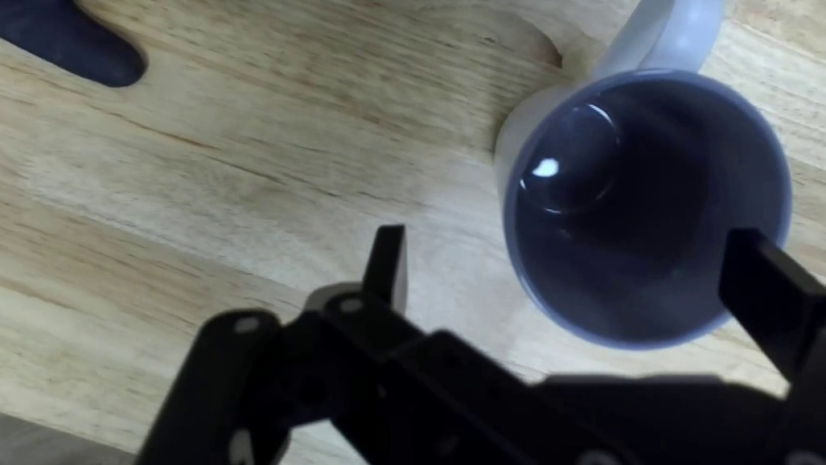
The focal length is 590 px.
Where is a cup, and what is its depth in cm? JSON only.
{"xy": [642, 160], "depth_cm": 27.1}
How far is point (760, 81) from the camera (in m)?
0.292
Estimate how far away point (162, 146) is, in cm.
29.4
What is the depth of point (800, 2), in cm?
28.6
